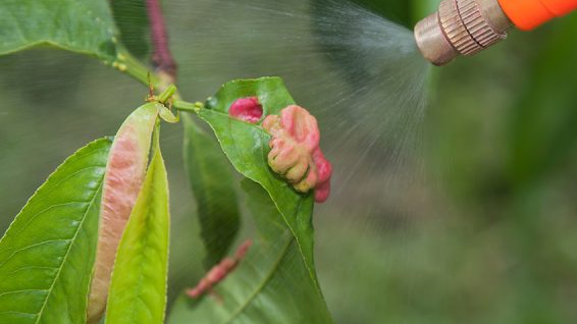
Q1. Pixel (300, 64) — depth (cm)? Digits only.
A1. 46.5

Q2. Depth reading at the spray nozzle near (462, 24) (cm)? Digits only.
A2. 38.2

Q3. What's the z-distance of pixel (329, 72) from the camera (cm)? Digits only.
A3. 46.0

Q4. Please report the distance between the lens and the pink curled leaf near (119, 201). Measure in cm. Digits only.
A4. 35.6

Q5. What's the z-distance of pixel (154, 294) from the camera (cm)? Digits only.
A5. 35.1

Q6. how far the spray nozzle near (462, 24) from the pink curled leaf near (119, 201)
Measure in cm. Digits only.
A6. 11.3

